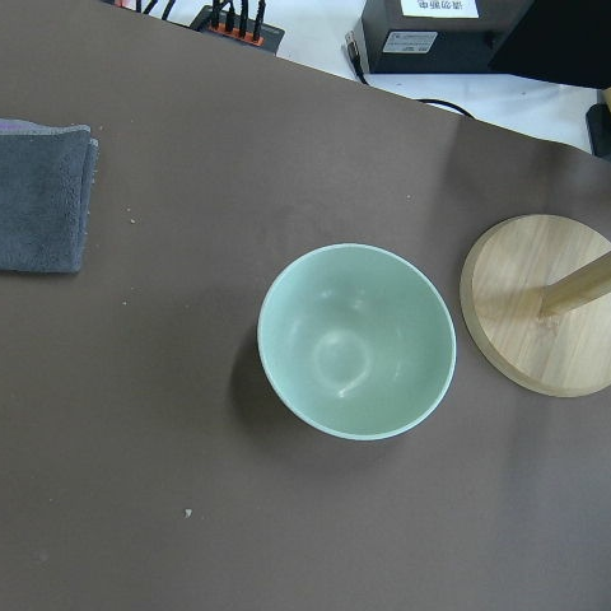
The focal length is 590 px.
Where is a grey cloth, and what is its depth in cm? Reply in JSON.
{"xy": [5, 185], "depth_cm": 45.2}
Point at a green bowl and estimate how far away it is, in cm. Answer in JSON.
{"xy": [357, 330], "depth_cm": 43.8}
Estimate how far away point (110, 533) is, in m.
0.394
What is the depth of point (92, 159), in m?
0.467
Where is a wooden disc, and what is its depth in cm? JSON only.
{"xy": [572, 353], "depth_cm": 45.2}
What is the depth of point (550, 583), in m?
0.411
